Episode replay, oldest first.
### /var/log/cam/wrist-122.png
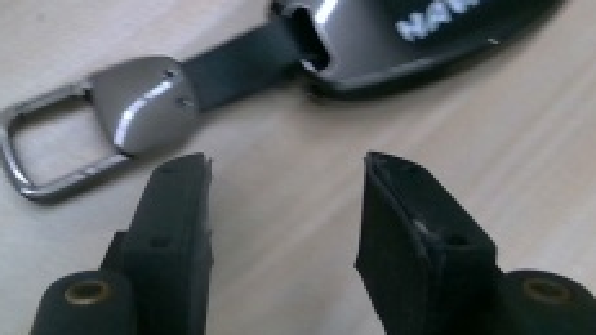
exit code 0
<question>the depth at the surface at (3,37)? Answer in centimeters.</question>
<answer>11.7 centimeters</answer>
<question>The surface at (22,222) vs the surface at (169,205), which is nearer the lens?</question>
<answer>the surface at (169,205)</answer>
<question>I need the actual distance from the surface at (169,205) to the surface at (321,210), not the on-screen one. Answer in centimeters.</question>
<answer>5.9 centimeters</answer>
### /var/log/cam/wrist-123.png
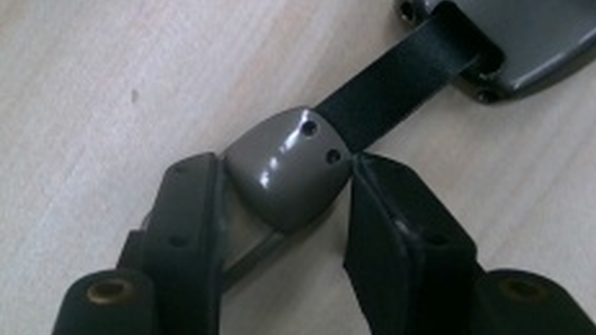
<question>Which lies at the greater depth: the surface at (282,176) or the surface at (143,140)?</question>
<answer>the surface at (143,140)</answer>
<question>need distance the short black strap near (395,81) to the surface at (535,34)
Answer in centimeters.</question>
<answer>2.9 centimeters</answer>
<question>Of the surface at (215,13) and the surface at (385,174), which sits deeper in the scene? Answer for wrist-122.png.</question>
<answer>the surface at (215,13)</answer>
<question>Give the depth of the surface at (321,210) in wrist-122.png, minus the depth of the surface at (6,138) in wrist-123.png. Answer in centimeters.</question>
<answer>3.0 centimeters</answer>
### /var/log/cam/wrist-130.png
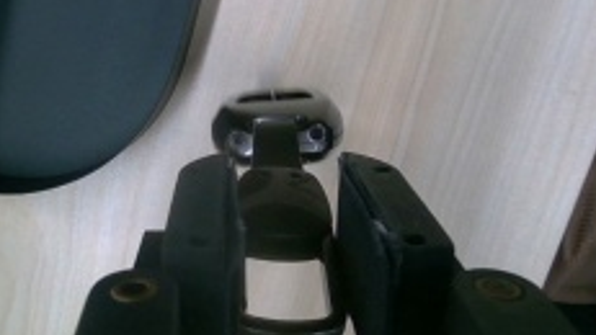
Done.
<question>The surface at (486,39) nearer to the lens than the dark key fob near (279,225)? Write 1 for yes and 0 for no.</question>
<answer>0</answer>
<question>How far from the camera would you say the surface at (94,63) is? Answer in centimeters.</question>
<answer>23.9 centimeters</answer>
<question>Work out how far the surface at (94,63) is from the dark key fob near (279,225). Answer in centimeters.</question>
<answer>16.3 centimeters</answer>
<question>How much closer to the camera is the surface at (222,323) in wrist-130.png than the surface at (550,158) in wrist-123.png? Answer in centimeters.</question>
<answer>4.4 centimeters</answer>
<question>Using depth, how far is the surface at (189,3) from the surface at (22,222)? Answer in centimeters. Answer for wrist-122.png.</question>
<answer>6.4 centimeters</answer>
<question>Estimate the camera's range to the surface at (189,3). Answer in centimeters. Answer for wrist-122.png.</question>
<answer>13.4 centimeters</answer>
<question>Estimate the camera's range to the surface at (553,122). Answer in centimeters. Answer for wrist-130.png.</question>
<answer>26.0 centimeters</answer>
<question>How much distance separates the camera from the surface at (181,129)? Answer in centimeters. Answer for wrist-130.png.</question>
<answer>24.9 centimeters</answer>
